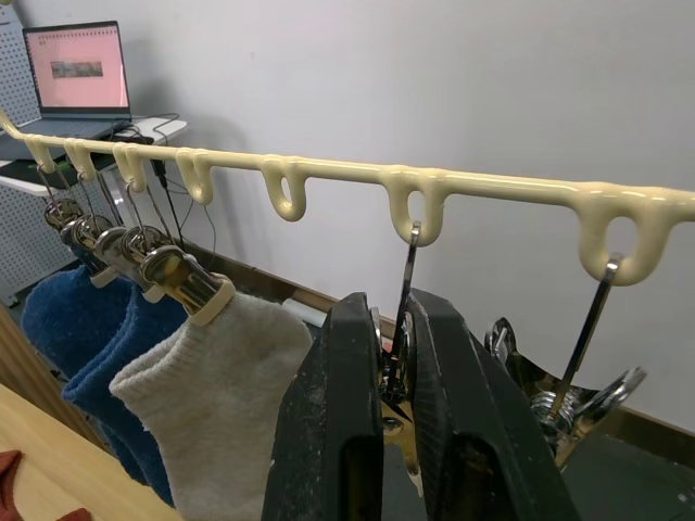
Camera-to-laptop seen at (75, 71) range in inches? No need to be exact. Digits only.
41

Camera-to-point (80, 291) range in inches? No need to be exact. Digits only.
8

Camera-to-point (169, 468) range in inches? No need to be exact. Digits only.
6

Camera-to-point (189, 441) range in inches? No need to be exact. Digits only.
6

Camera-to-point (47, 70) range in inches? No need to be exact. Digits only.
43

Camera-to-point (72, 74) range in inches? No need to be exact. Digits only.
41

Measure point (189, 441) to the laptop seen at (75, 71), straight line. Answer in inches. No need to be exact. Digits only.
48

